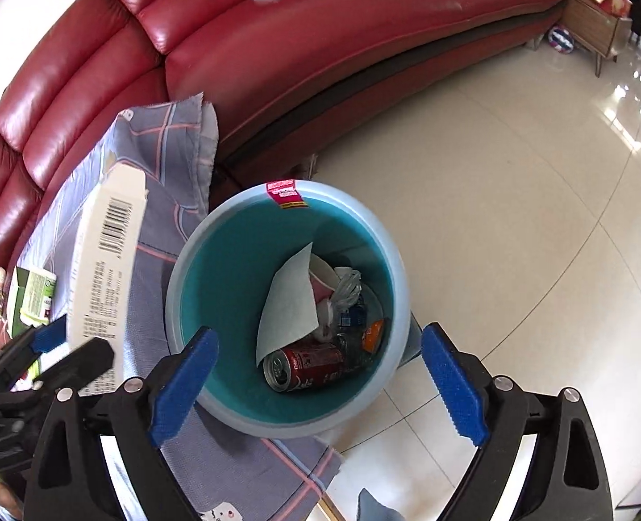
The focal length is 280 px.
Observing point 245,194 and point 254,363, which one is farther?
point 254,363

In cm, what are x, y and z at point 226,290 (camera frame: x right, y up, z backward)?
(-11.9, -3.8, -33.3)

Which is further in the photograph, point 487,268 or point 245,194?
point 487,268

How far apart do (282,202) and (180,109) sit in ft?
1.08

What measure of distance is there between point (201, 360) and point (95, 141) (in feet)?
2.73

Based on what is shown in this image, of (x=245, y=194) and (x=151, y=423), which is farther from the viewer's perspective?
(x=245, y=194)

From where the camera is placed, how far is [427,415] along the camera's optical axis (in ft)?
1.71

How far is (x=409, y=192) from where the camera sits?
0.68 m

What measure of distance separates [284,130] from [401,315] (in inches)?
18.82

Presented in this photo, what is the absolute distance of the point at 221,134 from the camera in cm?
43.2

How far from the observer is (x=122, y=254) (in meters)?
0.12

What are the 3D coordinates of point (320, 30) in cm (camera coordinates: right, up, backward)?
(0.0, 44.9, -39.7)

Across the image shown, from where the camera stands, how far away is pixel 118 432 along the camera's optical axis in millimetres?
46

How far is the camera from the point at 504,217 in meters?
0.59

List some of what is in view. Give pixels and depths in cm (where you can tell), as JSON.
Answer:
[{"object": "red can", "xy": [306, 365], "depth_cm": 30.1}, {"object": "paper towel", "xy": [290, 305]}]

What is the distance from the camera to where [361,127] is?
78.0 cm

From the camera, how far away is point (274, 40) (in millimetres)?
407

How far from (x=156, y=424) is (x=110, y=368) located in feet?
0.25
